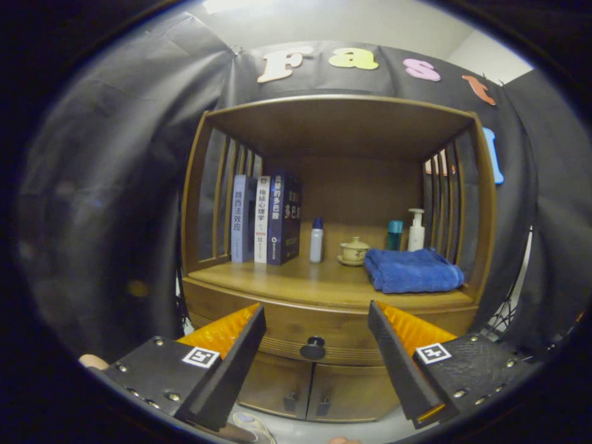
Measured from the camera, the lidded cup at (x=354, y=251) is 53.4 centimetres away.
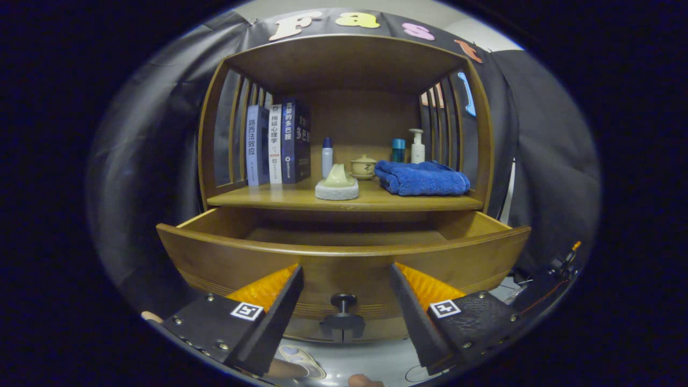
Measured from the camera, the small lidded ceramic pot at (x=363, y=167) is 47.7 centimetres away.
